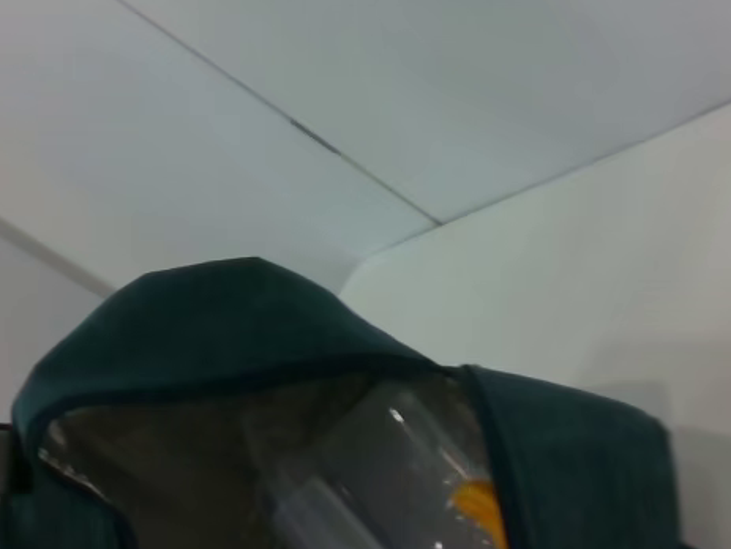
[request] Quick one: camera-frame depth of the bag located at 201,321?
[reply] 31.2 cm.
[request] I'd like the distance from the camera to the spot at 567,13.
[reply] 50.2 cm.
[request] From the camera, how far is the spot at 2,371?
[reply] 136.6 cm.
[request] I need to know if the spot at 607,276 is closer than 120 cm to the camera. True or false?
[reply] True.
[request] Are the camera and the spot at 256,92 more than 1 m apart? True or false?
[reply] False.
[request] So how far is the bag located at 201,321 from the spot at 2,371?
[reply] 115.7 cm.
